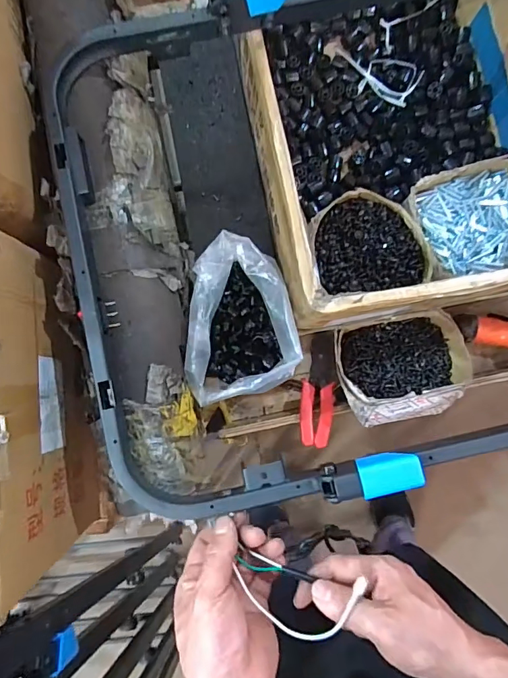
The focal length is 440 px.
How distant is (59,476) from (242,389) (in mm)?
223

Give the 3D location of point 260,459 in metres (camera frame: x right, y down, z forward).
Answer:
(0.019, 0.353, 1.318)

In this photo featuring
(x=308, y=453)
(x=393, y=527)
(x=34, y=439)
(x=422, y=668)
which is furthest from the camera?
(x=308, y=453)

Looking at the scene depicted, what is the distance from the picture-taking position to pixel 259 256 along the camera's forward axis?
0.502 metres

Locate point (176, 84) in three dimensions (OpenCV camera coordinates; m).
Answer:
(-0.118, -0.391, 0.666)

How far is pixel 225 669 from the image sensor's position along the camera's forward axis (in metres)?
0.345

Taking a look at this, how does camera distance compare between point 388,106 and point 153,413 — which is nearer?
point 153,413

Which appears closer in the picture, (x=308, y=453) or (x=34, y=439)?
(x=34, y=439)

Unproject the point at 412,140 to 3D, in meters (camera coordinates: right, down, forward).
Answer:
(0.229, -0.286, 0.631)

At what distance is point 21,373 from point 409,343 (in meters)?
0.495

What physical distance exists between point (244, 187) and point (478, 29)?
399 mm

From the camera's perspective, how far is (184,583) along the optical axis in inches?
16.04

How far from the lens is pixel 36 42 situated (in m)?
0.476

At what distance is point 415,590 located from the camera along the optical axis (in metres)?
0.386

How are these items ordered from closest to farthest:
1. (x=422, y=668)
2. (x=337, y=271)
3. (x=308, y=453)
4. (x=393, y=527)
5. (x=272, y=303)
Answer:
(x=422, y=668) → (x=272, y=303) → (x=337, y=271) → (x=393, y=527) → (x=308, y=453)

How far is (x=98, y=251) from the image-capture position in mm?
448

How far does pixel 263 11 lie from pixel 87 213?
26.8 centimetres

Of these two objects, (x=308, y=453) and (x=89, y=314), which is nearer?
(x=89, y=314)

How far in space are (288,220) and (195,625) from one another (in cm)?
38.5

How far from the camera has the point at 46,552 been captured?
0.454 meters

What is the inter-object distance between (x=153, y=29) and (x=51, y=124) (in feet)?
0.470

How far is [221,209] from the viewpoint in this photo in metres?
0.660

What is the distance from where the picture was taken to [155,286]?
475mm
